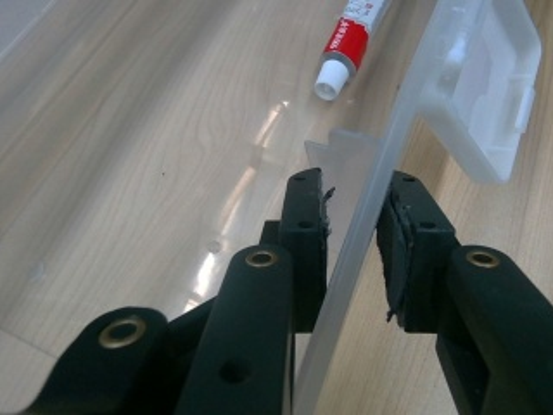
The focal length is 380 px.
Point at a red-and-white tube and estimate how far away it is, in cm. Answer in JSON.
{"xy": [346, 52], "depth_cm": 19.7}
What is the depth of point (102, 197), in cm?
19.6
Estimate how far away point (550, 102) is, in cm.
20.3
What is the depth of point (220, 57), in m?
0.23
